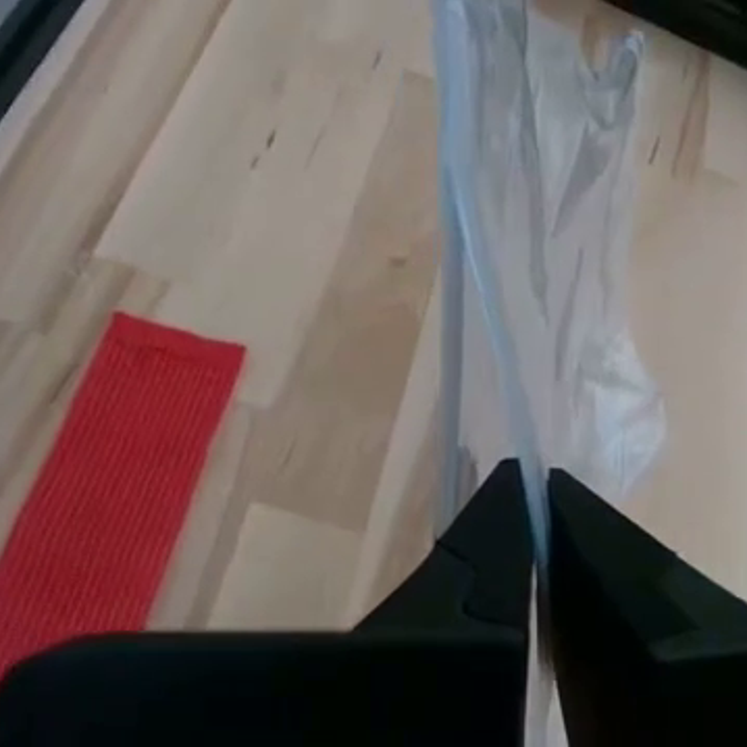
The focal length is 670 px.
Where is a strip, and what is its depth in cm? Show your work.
Location: (75, 579)
Endpoints: (20, 518), (159, 584)
Span in the image = sqrt((159 - 20)**2 + (584 - 518)**2) = 154 px
Physical span ~ 5.0 cm
Depth = focal length * physical span / span in the image = 670 * 5.0 / 154 = 21.8 cm
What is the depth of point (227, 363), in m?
0.259
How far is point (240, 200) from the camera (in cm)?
28.5
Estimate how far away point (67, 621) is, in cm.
21.4
